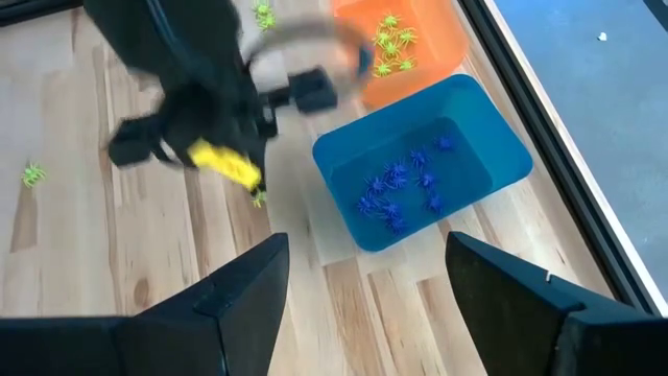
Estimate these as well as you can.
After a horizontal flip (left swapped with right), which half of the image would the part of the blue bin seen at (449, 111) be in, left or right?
Left
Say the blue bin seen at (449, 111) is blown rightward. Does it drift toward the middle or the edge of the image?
The edge
